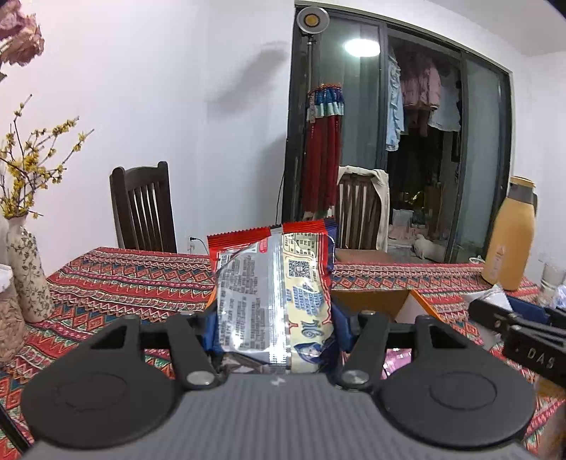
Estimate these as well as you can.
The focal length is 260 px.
the patterned tablecloth located at <124, 279> z-depth: 0.52 m
more remote of the cardboard box located at <375, 300> and the red-topped snack packet located at <274, 300>: The cardboard box
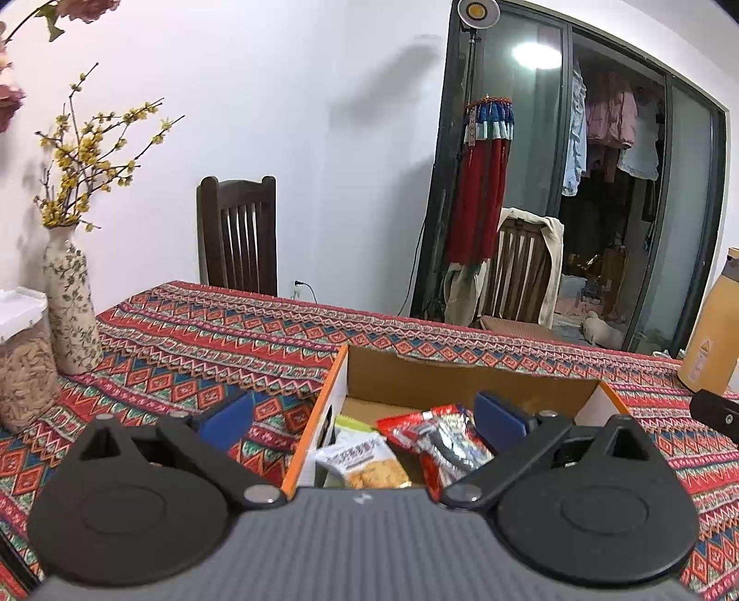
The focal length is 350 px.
the red packet located at <432, 432> z-depth: 0.31 m
more remote of the white-and-orange packet located at <363, 462> and the flowered vase located at <69, 304>: The flowered vase
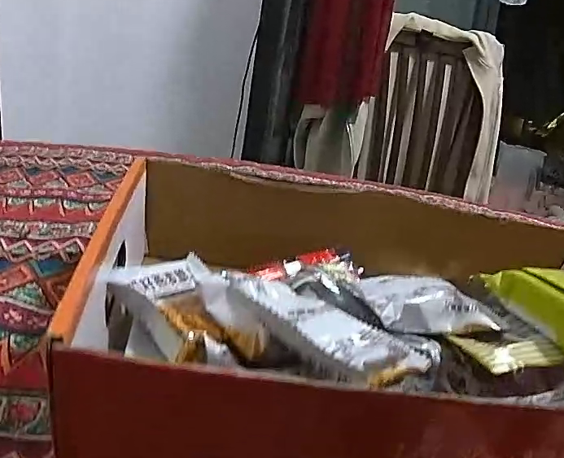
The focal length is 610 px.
the open orange cardboard box located at <372, 451> z-depth: 0.20 m
more remote of point <449, 254> and point <395, 128>: Point <395, 128>
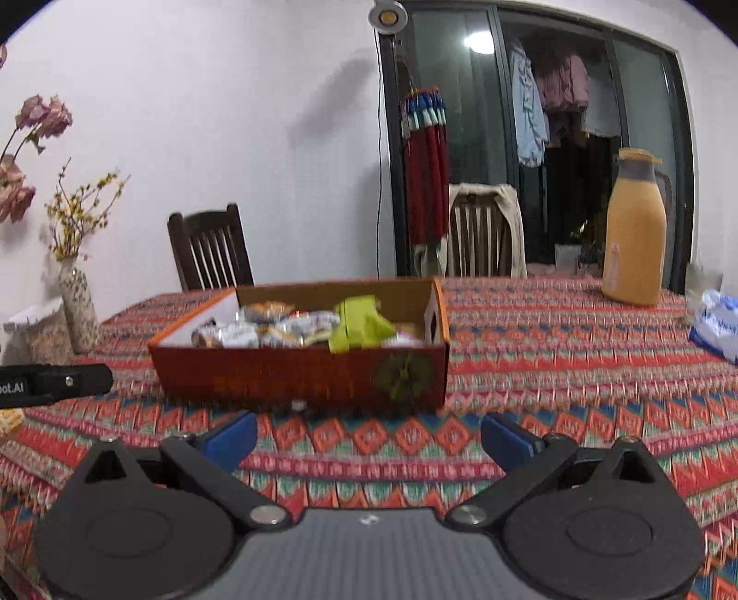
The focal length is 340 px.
the light snack box located at <305, 374> z-depth: 0.32 m
more remote of point <496, 63> and point <578, 300>: Point <496, 63>
